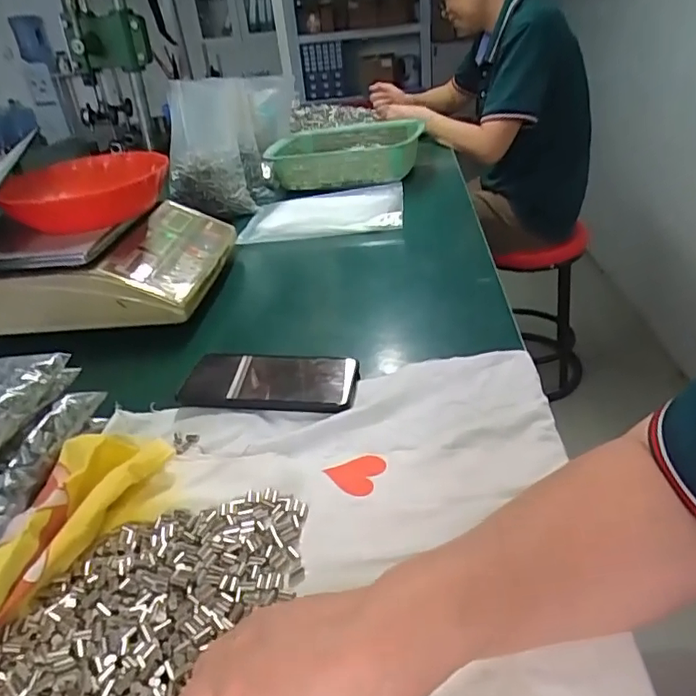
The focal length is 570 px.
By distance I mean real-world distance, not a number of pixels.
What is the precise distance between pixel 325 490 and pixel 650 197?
1455mm

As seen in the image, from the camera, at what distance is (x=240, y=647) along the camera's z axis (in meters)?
0.249

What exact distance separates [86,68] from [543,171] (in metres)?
1.139

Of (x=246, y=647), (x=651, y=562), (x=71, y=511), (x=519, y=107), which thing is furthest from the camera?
(x=519, y=107)

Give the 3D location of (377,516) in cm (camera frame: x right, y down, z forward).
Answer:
(2.1, 11.9, 39.9)

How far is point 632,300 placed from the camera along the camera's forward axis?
1.667 meters

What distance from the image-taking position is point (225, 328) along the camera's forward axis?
0.733m

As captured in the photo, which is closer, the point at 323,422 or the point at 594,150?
the point at 323,422

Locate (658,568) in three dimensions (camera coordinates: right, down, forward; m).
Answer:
(0.157, 0.112, 0.286)

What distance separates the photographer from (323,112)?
1.470 m

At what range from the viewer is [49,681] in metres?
0.299

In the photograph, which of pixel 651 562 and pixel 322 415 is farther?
pixel 322 415

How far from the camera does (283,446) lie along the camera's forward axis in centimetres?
46.4

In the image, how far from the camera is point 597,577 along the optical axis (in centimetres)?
27.7

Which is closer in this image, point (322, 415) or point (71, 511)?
point (71, 511)

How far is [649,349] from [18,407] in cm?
178.2

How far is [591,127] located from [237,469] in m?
1.240

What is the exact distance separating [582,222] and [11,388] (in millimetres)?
1335

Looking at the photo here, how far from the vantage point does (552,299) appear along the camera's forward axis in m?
1.864

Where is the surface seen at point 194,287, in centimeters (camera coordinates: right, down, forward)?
(-18.3, -7.2, 67.4)

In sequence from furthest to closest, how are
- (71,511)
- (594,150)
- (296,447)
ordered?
1. (594,150)
2. (296,447)
3. (71,511)

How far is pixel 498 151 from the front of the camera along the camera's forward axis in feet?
3.897

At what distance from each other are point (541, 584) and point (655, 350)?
68.35 inches
